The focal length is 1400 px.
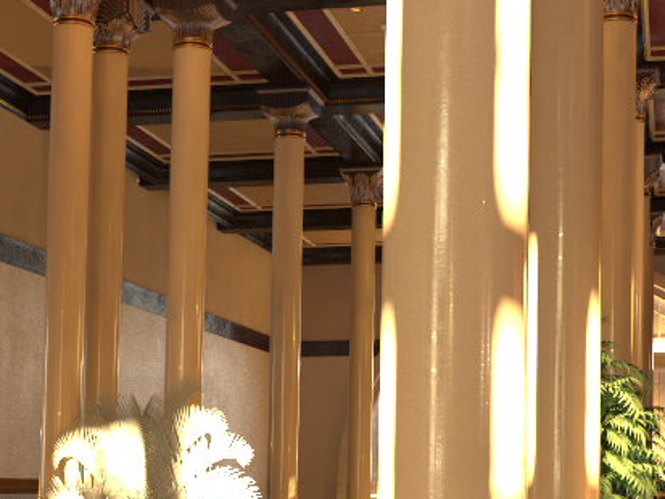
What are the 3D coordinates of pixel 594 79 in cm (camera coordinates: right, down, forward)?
(125, -80, 678)

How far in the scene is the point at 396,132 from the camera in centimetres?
336

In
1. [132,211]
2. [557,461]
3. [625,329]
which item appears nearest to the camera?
[557,461]

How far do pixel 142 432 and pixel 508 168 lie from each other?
9.55m

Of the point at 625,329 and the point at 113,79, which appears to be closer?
the point at 625,329

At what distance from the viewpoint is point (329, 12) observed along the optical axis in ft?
49.3

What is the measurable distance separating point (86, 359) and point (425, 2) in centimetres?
1025

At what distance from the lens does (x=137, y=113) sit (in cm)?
1809

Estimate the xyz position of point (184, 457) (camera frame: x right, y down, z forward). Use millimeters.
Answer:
(-1276, 1851, 12336)

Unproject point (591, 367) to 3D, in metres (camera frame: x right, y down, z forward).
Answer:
(1.24, 0.56, 6.54)

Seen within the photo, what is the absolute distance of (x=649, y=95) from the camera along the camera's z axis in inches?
628

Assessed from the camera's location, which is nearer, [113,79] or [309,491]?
[113,79]

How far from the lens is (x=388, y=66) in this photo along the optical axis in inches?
135

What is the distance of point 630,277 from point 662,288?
16131 mm

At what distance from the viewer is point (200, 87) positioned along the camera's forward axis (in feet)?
43.9

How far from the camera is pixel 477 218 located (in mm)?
3244

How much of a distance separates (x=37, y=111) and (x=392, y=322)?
15.7 metres

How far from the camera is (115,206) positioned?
44.0 feet

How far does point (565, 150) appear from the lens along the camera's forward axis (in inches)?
263

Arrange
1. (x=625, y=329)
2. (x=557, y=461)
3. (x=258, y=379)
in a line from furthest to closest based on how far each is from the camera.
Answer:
(x=258, y=379)
(x=625, y=329)
(x=557, y=461)

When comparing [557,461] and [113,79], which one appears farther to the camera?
[113,79]

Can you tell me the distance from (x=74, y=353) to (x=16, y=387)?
578cm

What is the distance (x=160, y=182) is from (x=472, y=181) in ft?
62.3
